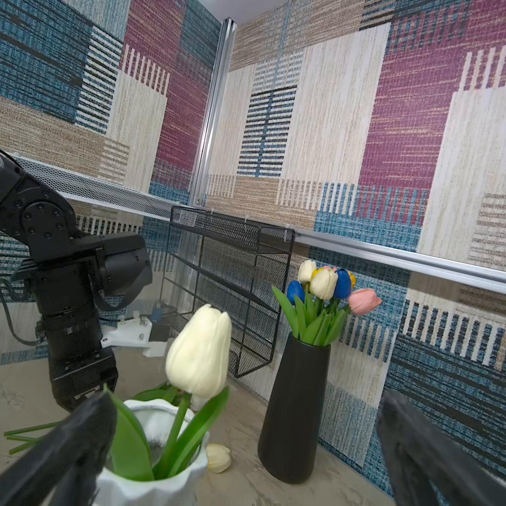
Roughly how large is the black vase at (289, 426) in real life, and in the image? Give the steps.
Actual size ≈ 21.2 cm
Endpoints: (281, 480), (304, 343)
Apparent size = sqrt((304 - 281)^2 + (480 - 343)^2) = 139 px
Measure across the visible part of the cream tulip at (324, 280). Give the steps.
Actual size ≈ 4.3 cm
Endpoints: (319, 298), (328, 269)
Apparent size = sqrt((328 - 319)^2 + (298 - 269)^2) = 30 px
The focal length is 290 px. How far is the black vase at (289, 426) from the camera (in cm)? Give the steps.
Distance = focal length * actual size / apparent size = 290 * 21.2 / 139 = 44.2 cm
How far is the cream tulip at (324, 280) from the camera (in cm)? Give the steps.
Distance = focal length * actual size / apparent size = 290 * 4.3 / 30 = 41.6 cm
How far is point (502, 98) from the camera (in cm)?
45.3
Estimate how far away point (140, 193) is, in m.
0.755
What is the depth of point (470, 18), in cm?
48.5
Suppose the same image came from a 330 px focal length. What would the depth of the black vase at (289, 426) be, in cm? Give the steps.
Distance = focal length * actual size / apparent size = 330 * 21.2 / 139 = 50.3 cm
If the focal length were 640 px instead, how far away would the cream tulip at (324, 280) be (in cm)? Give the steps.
Distance = focal length * actual size / apparent size = 640 * 4.3 / 30 = 91.7 cm
